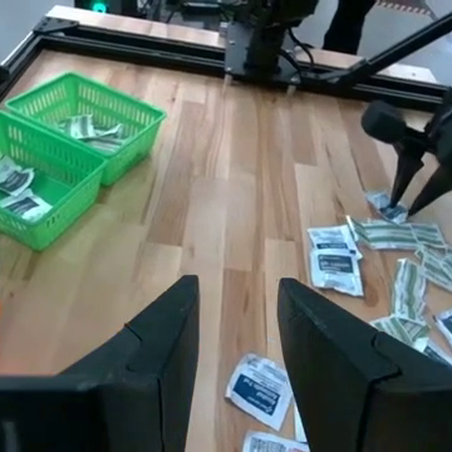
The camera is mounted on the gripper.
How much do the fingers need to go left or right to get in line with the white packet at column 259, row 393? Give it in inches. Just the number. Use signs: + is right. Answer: 1.2
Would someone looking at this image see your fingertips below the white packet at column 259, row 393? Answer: no
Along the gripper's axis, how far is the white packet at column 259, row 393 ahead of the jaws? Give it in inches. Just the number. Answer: 6.8
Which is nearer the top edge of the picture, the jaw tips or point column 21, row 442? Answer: the jaw tips
